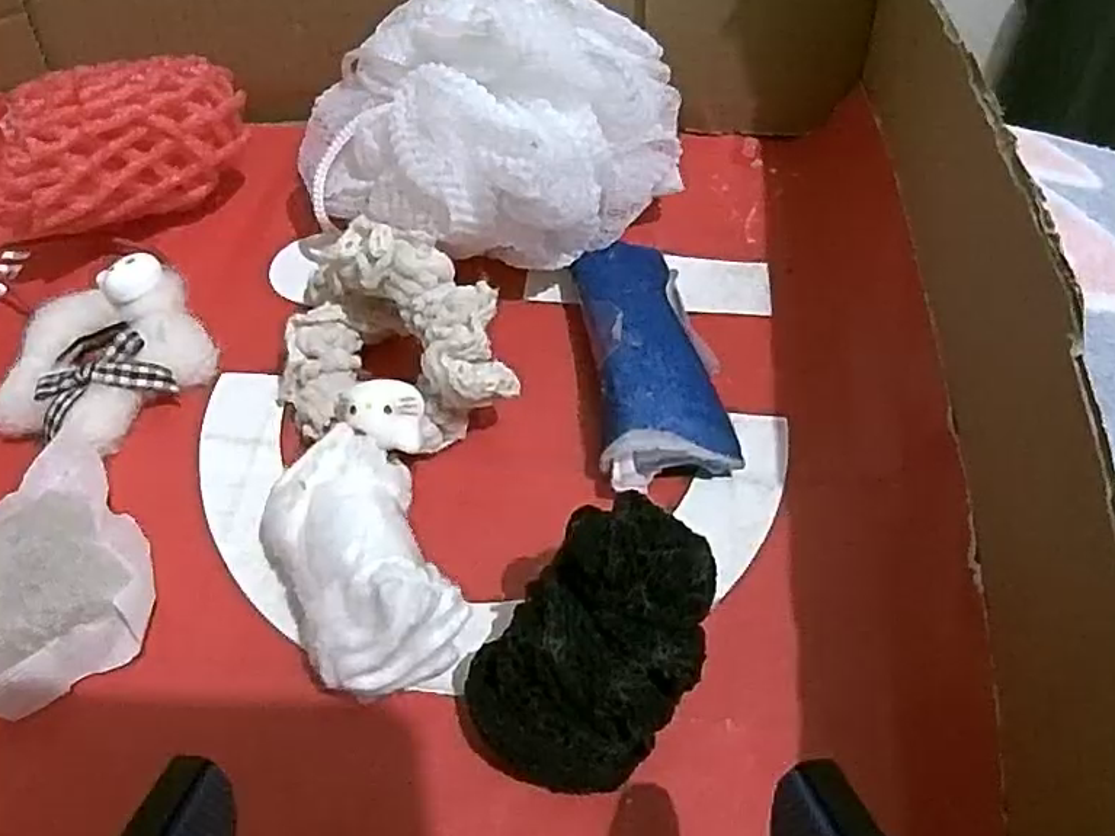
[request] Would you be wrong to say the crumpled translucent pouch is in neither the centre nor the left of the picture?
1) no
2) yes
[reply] 2
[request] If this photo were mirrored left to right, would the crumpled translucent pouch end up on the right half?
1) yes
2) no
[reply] 1
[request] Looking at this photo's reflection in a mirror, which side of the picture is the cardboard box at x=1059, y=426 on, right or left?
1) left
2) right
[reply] 1
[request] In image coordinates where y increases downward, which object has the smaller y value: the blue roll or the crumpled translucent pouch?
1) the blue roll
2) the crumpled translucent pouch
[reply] 1
